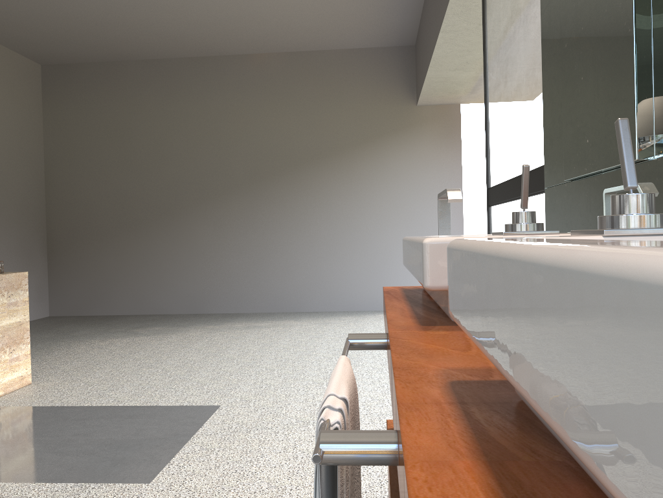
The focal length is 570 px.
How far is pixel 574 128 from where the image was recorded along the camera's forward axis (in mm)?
1325

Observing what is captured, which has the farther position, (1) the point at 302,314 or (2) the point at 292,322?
(1) the point at 302,314

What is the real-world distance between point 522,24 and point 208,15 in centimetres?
339

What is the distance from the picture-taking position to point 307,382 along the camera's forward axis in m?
3.40

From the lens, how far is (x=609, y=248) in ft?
0.66

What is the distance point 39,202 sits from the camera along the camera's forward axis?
22.1 ft

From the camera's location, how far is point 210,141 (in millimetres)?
6703

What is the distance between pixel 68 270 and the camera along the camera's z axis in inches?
270

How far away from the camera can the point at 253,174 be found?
263 inches

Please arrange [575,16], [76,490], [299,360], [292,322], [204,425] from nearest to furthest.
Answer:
[575,16] → [76,490] → [204,425] → [299,360] → [292,322]

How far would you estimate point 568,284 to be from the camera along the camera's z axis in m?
0.23

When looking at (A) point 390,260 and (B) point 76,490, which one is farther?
(A) point 390,260

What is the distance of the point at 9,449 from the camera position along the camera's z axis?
2429 millimetres

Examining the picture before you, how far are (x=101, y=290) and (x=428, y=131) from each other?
14.0 feet

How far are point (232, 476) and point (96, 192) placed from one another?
18.1ft

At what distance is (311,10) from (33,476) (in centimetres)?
459

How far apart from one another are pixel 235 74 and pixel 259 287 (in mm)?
2490

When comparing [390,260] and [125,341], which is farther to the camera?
[390,260]

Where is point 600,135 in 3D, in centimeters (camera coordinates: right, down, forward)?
(55, -22, 117)

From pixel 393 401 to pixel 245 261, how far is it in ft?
20.0

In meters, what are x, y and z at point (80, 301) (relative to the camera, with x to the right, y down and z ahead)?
(-2.99, 0.70, 6.85)

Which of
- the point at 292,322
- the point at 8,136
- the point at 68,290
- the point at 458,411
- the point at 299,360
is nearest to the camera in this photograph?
the point at 458,411

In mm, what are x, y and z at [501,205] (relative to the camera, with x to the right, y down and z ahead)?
(1255, -280, 4239)
